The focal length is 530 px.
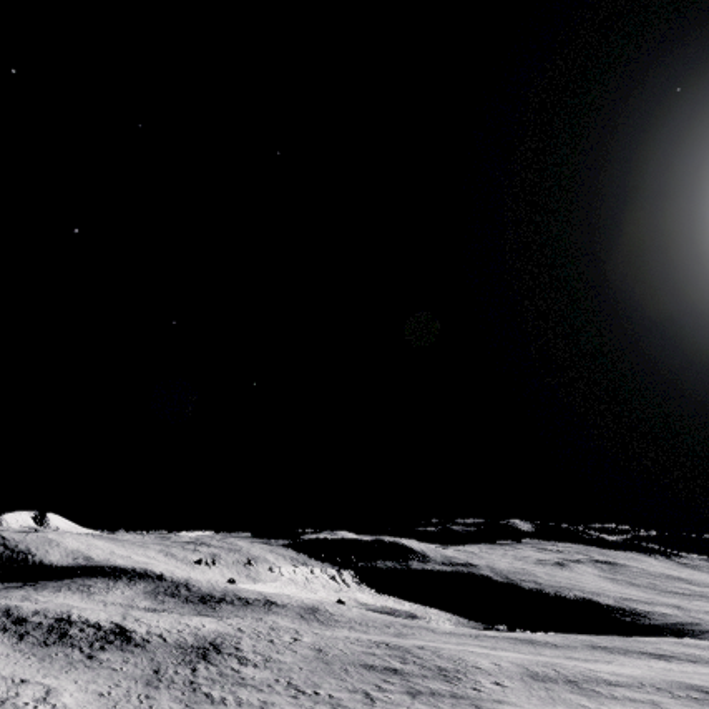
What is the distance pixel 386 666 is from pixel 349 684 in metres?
7.58

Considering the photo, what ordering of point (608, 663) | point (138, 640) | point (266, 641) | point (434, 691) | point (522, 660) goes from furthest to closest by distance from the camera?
1. point (608, 663)
2. point (522, 660)
3. point (266, 641)
4. point (138, 640)
5. point (434, 691)

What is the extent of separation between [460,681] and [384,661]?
24.0 feet

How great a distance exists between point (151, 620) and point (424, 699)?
31.6 meters

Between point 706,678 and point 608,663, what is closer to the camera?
point 706,678

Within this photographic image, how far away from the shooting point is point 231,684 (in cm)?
3437

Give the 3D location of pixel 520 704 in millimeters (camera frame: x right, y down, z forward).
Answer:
(10380, 22701, 34658)

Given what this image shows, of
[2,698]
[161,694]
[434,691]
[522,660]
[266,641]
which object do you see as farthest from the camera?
[522,660]

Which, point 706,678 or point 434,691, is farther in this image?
point 706,678

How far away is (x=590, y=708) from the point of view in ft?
116

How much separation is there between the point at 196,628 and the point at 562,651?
52719mm

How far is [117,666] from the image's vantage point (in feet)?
121

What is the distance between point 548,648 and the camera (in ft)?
257

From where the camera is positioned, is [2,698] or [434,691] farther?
[434,691]

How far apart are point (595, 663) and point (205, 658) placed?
156 feet

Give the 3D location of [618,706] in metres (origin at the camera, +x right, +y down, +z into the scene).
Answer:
(17.16, 23.52, 36.26)

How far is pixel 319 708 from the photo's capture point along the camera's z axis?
3050cm

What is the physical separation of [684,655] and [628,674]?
4098 centimetres

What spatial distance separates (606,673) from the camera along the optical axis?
47.7 metres

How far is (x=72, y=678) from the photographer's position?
32990 mm

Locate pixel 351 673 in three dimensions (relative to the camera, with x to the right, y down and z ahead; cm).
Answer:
(-54, 2463, 4029)

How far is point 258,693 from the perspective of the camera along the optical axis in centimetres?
3282

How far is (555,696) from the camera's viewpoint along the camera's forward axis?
3788 cm
